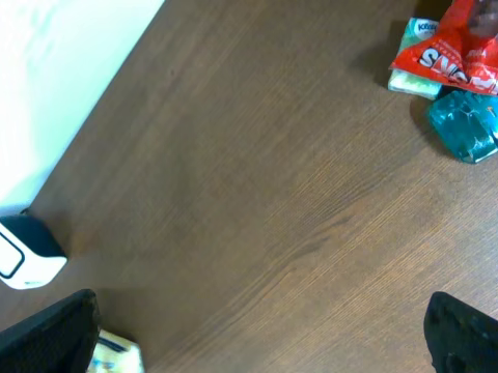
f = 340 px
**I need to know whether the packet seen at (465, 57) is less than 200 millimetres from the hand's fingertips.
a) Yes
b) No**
b

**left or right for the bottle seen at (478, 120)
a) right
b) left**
a

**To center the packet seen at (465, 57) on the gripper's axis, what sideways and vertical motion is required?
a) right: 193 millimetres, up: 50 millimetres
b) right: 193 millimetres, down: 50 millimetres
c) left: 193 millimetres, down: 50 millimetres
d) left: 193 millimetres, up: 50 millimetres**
a

